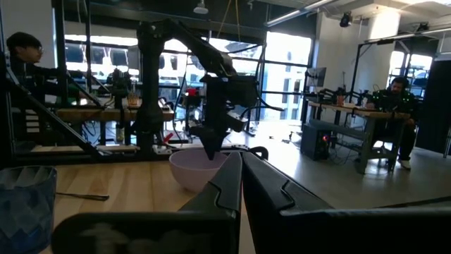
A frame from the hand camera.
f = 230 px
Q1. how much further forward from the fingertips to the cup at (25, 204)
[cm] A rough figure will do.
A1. about 16 cm

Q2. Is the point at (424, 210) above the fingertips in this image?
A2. no

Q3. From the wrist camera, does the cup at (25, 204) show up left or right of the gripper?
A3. left

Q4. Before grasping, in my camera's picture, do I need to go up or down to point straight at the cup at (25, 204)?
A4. down

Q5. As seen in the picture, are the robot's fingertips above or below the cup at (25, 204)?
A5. above

